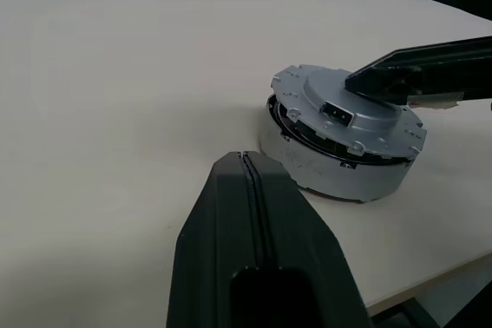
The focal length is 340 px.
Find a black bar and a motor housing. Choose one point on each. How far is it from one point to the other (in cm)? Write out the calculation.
Black bar: at (422, 73), depth: about 16.4 cm
Motor housing: at (331, 173), depth: about 17.9 cm
Difference in the image plane: about 6.3 cm
Depth difference = 17.9 - 16.4 = 1.5 cm
Straight-line distance = sqrt(difference in the image plane^2 + depth difference^2) = sqrt(6.3^2 + 1.5^2) = 6.5 cm
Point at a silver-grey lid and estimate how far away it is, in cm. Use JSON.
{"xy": [344, 112], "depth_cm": 17.6}
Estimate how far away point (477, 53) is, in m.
0.153
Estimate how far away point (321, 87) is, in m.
0.187
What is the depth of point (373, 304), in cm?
14.9
